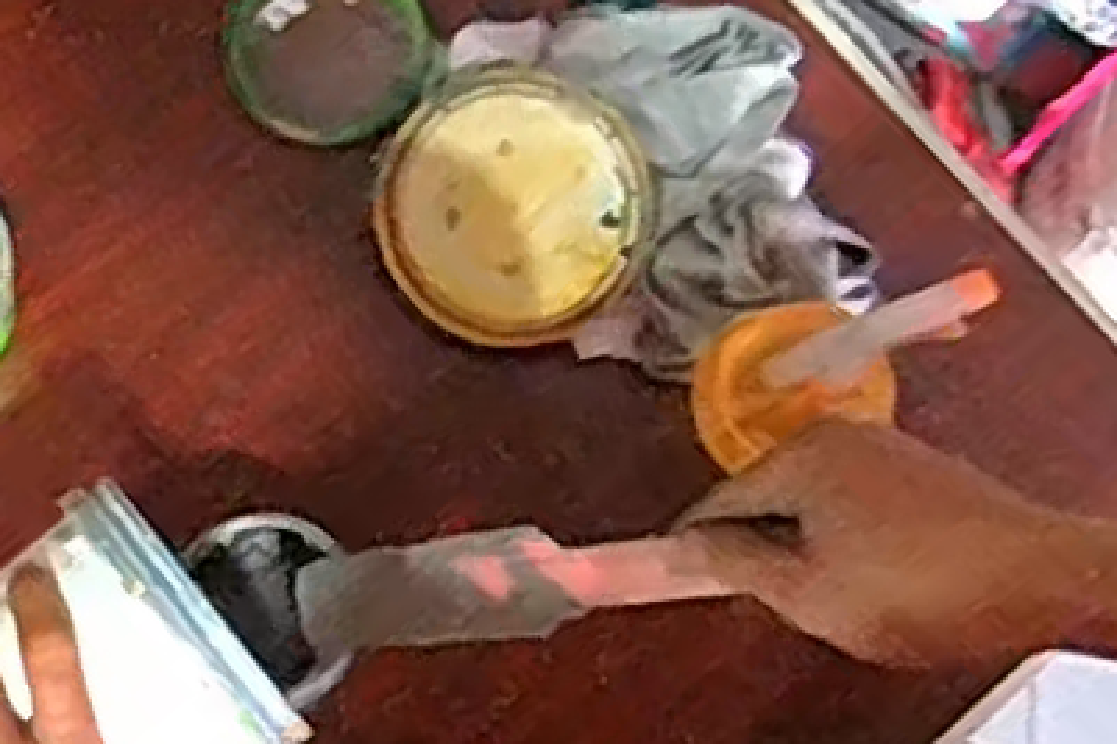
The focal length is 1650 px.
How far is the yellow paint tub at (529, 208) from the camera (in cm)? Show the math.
Edge pixels: (509, 64), (509, 353)
True size ≈ 14.2 cm
Size in pixels = 353 - 64 = 289 px
Distance = focal length * true size / size in pixels = 1650 * 14.2 / 289 = 81.1 cm
